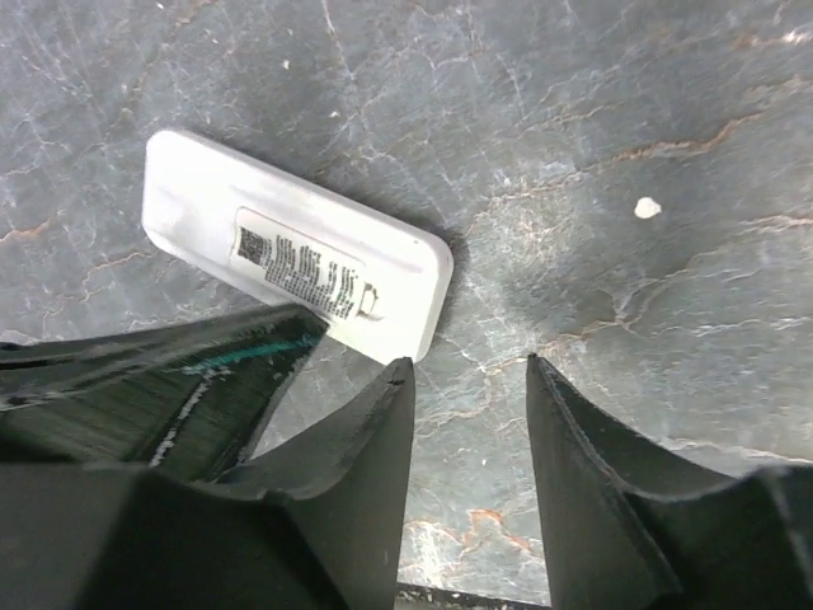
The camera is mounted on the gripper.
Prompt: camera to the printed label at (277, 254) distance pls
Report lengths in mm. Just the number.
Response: 192

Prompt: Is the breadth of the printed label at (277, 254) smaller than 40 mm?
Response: yes

